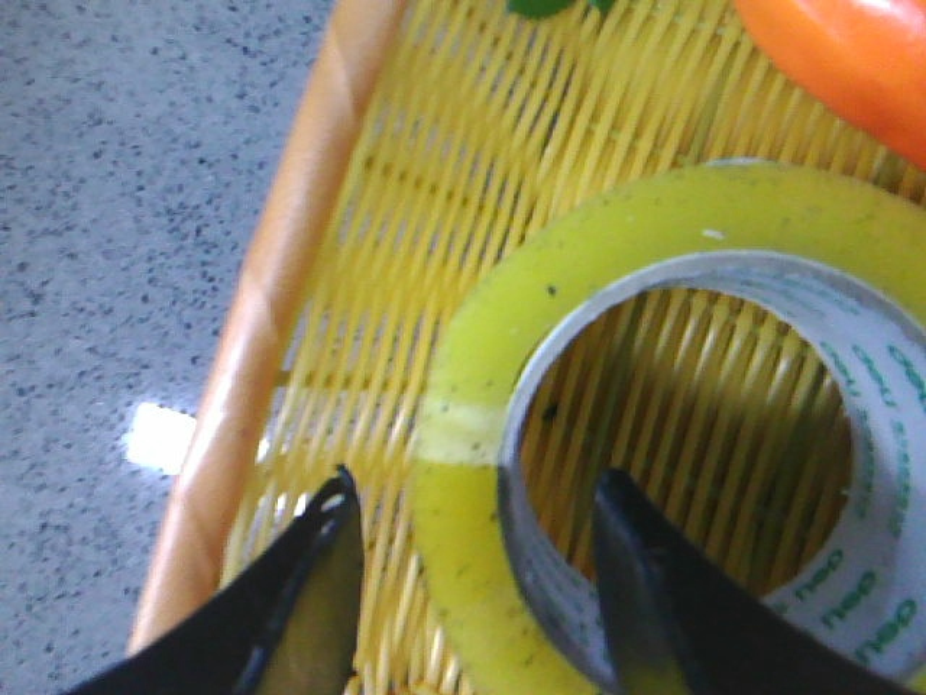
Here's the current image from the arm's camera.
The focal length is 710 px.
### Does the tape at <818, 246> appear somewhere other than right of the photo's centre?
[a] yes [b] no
b

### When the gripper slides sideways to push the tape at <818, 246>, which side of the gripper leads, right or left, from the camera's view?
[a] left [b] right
b

